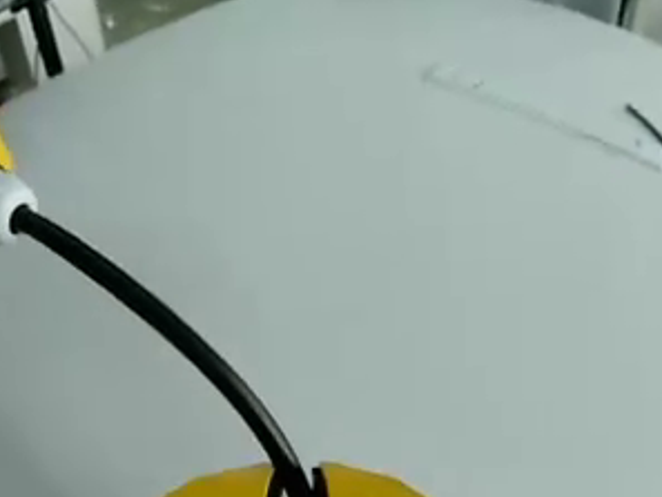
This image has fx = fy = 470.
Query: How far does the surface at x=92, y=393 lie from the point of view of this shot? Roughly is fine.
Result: About 23 cm
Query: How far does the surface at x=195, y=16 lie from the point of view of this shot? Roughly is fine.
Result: About 72 cm
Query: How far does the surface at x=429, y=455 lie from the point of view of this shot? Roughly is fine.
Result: About 22 cm
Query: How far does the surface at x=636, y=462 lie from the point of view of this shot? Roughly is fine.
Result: About 20 cm
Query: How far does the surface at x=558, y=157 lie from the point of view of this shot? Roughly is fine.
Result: About 41 cm
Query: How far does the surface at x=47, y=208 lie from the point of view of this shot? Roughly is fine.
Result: About 35 cm
